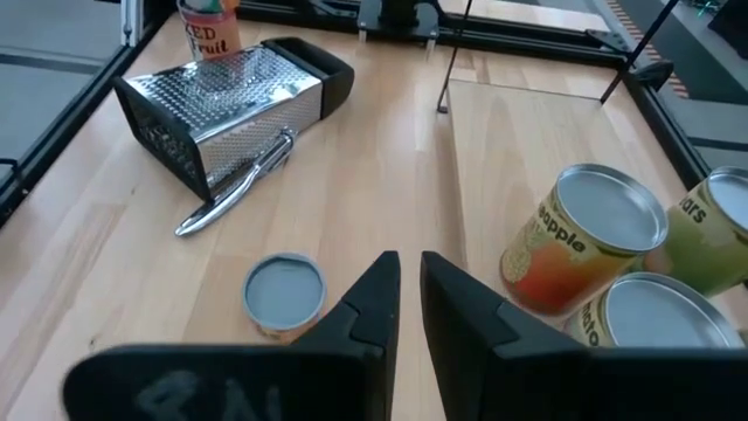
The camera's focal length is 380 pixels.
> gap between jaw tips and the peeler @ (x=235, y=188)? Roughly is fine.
0.31m
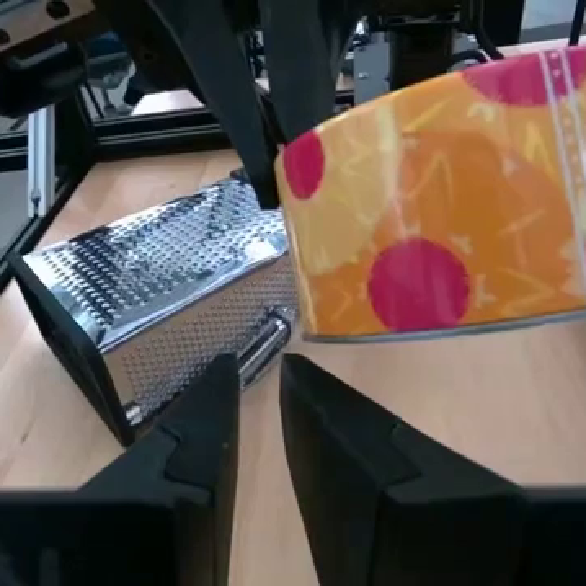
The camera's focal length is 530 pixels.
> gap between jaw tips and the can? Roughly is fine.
0.06m
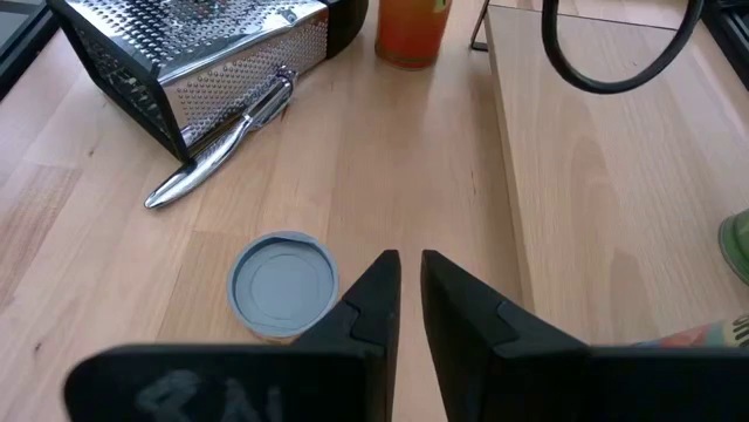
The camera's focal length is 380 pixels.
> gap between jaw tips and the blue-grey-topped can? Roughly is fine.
0.14m
